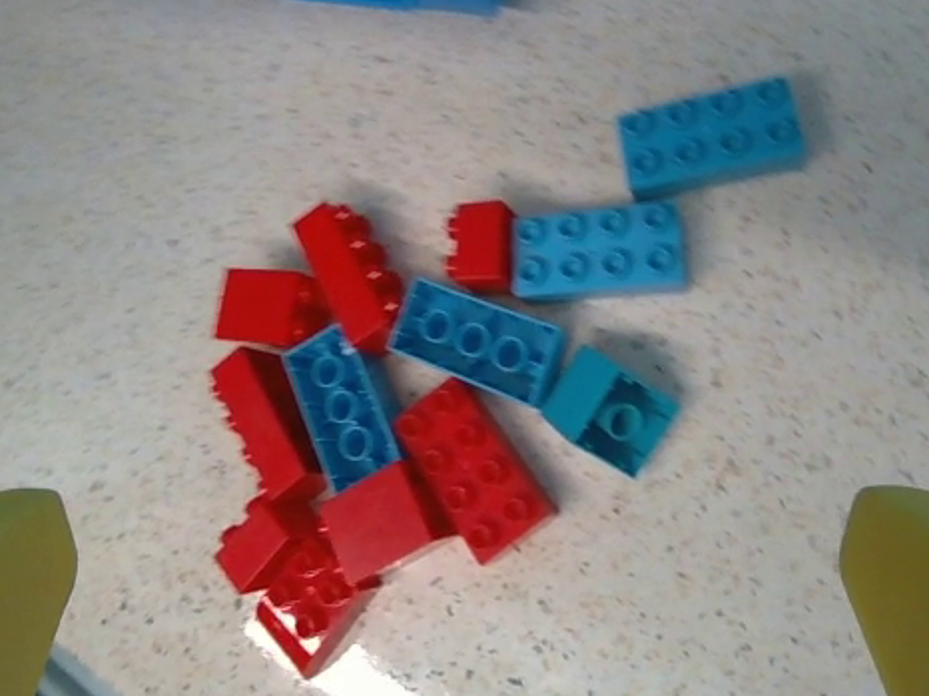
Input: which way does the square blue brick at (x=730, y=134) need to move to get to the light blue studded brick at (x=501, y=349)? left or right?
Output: Left.
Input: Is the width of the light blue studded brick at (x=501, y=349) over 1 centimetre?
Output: Yep.
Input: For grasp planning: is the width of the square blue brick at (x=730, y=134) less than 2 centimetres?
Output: Nope.
